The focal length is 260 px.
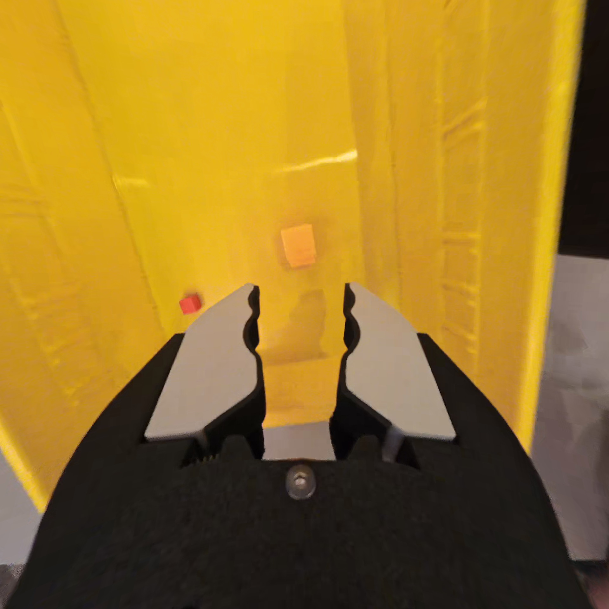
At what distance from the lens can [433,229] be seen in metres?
0.137

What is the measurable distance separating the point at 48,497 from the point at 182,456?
116 millimetres

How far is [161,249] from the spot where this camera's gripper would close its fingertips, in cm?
11.3

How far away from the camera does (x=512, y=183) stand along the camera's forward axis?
0.088 metres

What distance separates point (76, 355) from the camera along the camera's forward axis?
0.134 meters

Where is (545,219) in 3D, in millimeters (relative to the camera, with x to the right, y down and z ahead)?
(76, -27, 80)

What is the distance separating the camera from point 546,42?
0.071 metres

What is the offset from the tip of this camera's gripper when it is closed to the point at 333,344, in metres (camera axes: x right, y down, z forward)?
(0.024, 0.042, 0.061)

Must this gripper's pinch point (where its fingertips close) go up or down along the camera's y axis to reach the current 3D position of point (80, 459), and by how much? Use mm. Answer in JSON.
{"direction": "down", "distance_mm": 44}

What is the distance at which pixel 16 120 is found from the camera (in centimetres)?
11.9

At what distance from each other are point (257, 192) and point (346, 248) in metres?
0.073

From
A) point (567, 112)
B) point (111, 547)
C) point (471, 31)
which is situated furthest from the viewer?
point (471, 31)

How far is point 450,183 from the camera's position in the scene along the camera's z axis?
118mm

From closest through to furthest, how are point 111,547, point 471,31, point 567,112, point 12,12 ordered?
point 111,547 < point 567,112 < point 471,31 < point 12,12

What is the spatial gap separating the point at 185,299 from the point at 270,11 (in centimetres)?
18.0

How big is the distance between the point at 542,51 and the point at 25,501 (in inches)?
18.75

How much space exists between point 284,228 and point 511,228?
12.7 cm

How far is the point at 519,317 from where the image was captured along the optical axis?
3.70 inches

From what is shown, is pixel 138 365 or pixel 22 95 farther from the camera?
pixel 138 365

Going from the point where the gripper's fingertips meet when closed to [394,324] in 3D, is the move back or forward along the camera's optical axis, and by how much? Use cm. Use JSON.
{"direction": "back", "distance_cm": 4.7}

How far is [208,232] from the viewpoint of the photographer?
18.0cm

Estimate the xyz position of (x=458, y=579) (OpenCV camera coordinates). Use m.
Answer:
(0.023, 0.041, 0.038)

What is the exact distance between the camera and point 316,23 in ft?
0.483

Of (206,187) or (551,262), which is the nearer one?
(551,262)

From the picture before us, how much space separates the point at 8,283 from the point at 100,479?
0.114 m

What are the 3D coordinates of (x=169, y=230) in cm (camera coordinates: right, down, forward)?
(-9.5, -5.2, 18.0)

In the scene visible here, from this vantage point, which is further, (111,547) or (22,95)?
(22,95)
